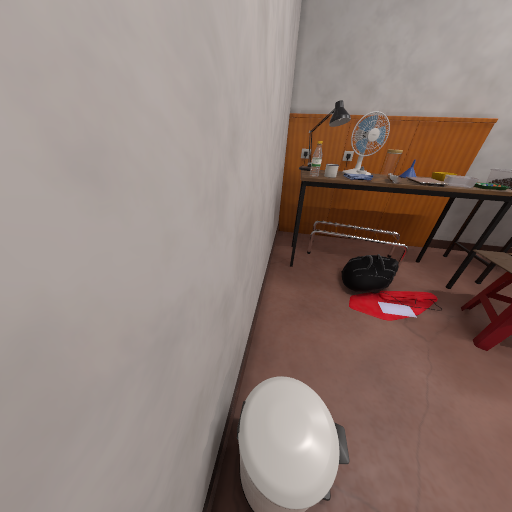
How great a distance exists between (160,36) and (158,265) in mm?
203

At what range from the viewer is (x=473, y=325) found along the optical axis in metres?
1.243

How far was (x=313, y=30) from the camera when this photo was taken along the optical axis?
1.507 metres

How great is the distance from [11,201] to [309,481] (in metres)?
0.629

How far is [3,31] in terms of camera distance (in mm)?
81

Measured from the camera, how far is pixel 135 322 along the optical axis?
18.1 cm

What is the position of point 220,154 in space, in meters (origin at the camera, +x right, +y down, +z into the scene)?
(-0.060, -0.172, 0.326)

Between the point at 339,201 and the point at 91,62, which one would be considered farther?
the point at 339,201

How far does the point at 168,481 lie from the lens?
29.7 centimetres

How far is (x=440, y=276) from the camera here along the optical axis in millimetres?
1693

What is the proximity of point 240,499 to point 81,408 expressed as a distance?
82.1cm

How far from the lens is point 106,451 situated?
16.7cm

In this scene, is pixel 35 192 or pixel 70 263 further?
pixel 70 263

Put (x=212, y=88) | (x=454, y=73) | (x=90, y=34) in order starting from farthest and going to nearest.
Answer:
(x=454, y=73)
(x=212, y=88)
(x=90, y=34)

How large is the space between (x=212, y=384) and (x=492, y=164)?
9.081 feet

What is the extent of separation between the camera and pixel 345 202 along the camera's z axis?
6.797 feet

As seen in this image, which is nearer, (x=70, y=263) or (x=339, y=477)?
(x=70, y=263)

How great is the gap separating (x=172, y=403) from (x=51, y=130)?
0.328m

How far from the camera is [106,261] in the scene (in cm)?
14.3

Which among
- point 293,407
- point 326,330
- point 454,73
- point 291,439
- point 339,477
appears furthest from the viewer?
point 454,73

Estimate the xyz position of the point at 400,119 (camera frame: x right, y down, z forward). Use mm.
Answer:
(1232, -1164, 1640)

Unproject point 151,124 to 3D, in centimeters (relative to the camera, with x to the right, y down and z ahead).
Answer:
(-9.1, -11.5, 16.8)

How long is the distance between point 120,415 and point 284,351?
983mm
